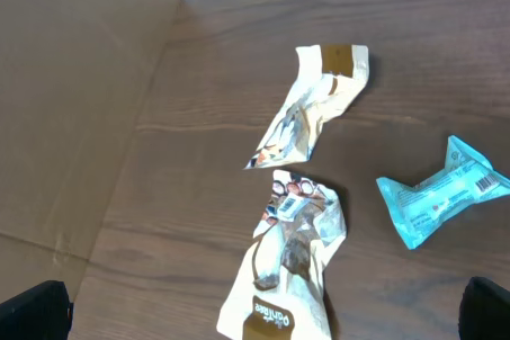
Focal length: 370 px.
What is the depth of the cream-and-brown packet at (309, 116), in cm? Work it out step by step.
True size ≈ 17.7 cm
Opposite edges: (290, 162), (340, 45)
Apparent size = sqrt((340 - 290)^2 + (162 - 45)^2) = 127 px
Depth = focal length * true size / apparent size = 370 * 17.7 / 127 = 51.6 cm
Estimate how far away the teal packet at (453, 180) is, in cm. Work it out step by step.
True size ≈ 11.3 cm
Opposite edges: (391, 215), (488, 161)
Apparent size = sqrt((488 - 391)^2 + (215 - 161)^2) = 111 px
Depth = focal length * true size / apparent size = 370 * 11.3 / 111 = 37.7 cm
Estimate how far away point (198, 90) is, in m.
0.674
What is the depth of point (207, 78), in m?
0.678
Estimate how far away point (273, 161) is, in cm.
51.4
